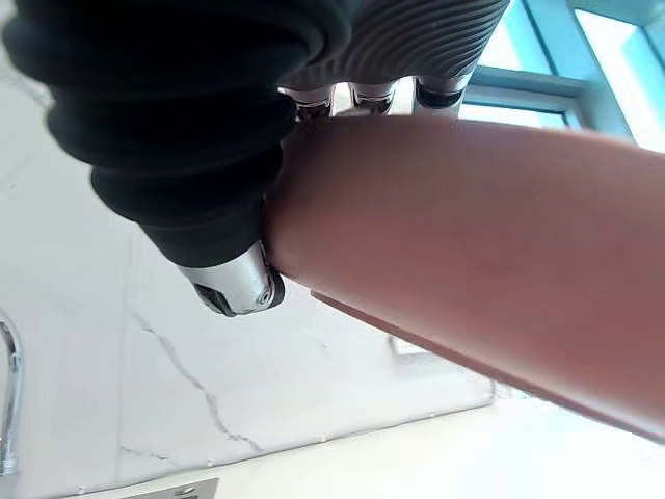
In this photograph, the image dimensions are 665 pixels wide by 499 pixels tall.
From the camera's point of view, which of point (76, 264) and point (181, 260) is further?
point (76, 264)

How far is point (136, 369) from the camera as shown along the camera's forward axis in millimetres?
486

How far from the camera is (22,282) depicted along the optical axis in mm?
458

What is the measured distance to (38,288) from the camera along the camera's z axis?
18.23 inches

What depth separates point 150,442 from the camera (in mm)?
476

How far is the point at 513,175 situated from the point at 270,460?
22.80 inches

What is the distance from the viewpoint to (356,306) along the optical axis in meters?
0.086

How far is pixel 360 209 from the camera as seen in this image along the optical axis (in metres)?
0.073

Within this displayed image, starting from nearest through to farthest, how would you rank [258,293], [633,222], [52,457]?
[633,222] < [258,293] < [52,457]

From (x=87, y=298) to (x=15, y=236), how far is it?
0.139 metres

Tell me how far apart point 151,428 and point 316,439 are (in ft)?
0.880

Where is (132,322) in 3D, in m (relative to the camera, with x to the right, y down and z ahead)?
(-0.301, 0.097, 0.494)

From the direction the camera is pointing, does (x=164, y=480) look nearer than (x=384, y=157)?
No

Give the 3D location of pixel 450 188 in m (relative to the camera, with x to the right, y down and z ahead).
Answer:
(0.026, -0.015, 0.066)

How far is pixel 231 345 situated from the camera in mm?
532

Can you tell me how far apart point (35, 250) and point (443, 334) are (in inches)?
23.92

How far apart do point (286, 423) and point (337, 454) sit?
10.1 cm

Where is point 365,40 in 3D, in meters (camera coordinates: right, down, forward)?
(0.008, -0.044, 0.063)

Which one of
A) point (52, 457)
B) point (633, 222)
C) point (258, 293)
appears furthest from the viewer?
point (52, 457)

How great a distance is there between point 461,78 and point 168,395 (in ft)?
1.839

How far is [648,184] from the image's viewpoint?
54 mm

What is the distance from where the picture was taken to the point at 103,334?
1.576 ft
